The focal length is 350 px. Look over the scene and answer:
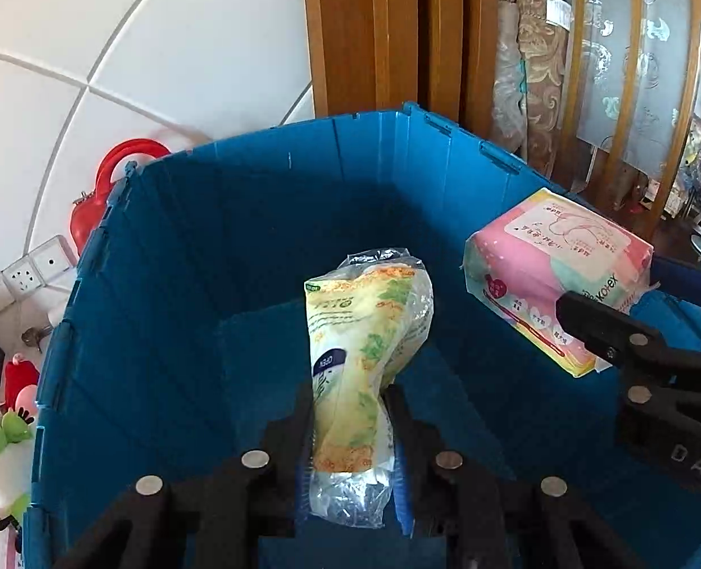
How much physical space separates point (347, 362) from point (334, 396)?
12mm

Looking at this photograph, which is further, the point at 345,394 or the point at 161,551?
the point at 345,394

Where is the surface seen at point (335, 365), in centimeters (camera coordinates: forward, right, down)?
(10.7, -0.5, 2.5)

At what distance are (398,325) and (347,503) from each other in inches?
2.33

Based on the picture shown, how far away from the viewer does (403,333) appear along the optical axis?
4.51 inches

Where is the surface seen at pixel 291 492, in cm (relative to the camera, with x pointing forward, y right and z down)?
(6.6, -1.3, 4.5)

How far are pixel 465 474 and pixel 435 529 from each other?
14 mm

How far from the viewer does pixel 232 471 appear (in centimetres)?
6.7

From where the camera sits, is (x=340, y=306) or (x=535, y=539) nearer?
(x=535, y=539)

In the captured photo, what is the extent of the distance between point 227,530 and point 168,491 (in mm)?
22

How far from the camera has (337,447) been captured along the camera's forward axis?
91 millimetres

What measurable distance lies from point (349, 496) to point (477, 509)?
4.6 centimetres

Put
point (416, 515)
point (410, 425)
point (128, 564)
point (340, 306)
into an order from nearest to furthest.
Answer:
point (128, 564) → point (416, 515) → point (410, 425) → point (340, 306)

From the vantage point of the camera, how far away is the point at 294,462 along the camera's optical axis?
74 mm

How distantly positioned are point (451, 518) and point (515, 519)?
15mm

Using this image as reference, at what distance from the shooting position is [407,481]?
0.224 ft

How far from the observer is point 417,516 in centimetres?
5.9

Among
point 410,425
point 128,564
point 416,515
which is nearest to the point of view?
point 128,564

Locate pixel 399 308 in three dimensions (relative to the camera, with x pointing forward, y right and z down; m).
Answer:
(0.118, 0.017, 0.008)

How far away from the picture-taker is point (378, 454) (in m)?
0.090

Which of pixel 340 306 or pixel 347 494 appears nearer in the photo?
pixel 347 494

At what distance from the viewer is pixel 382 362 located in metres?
0.107

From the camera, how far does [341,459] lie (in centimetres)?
8.9
